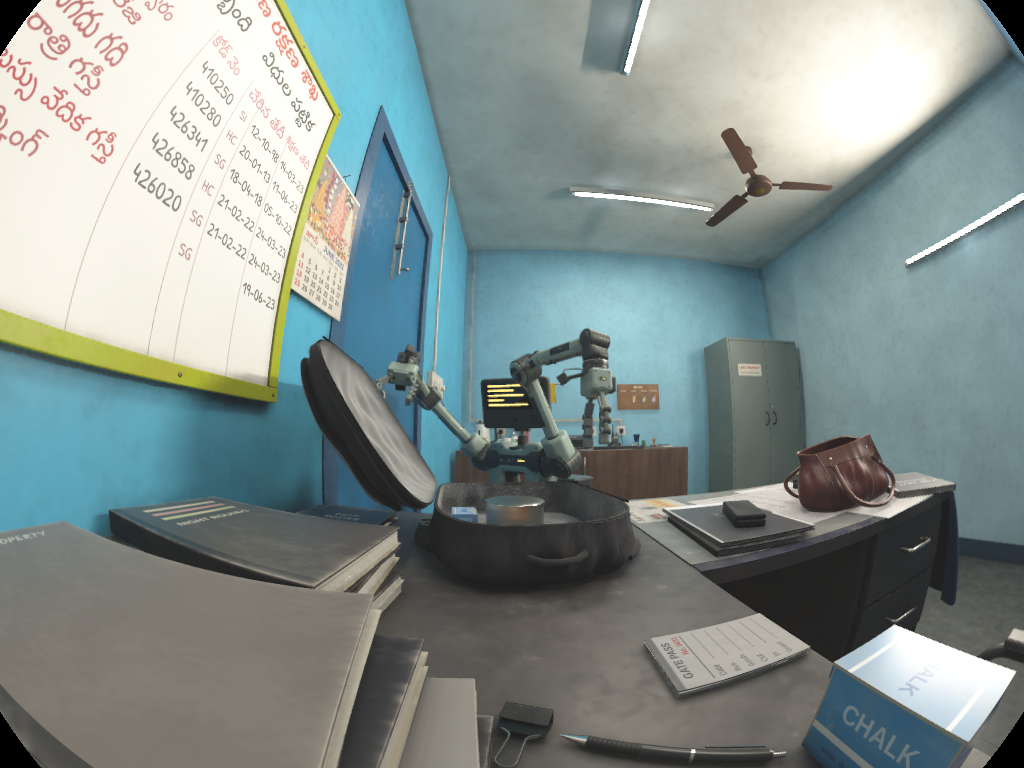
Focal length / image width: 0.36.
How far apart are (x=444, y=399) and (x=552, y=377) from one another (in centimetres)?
118.0

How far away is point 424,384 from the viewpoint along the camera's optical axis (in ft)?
4.415

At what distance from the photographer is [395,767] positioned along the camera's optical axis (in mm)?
82

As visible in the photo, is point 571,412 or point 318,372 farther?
point 571,412

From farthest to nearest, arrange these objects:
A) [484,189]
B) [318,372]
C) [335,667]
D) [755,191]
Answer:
1. [484,189]
2. [755,191]
3. [318,372]
4. [335,667]

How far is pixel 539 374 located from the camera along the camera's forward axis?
116.1 cm

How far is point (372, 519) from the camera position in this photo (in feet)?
2.222

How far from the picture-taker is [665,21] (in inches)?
39.70

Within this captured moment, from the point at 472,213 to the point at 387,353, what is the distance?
1993 mm

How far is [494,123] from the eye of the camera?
1.850 meters

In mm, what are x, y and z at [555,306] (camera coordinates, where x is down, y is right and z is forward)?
(-739, 415, 3425)

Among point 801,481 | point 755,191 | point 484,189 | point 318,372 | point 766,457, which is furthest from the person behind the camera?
point 766,457

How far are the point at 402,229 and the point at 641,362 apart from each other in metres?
2.570

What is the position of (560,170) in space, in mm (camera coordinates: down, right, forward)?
(-1528, 347, 2303)

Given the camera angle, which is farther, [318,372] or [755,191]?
[755,191]

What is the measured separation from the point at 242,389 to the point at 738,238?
3.894 meters

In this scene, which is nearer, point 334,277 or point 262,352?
point 262,352

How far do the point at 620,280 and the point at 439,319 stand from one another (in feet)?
6.643

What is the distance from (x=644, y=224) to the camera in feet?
9.629

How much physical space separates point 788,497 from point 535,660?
3.019 feet

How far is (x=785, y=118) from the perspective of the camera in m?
1.394

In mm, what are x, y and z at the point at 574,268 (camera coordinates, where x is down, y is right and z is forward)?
(-1147, 620, 3481)

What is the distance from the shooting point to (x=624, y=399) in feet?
10.743
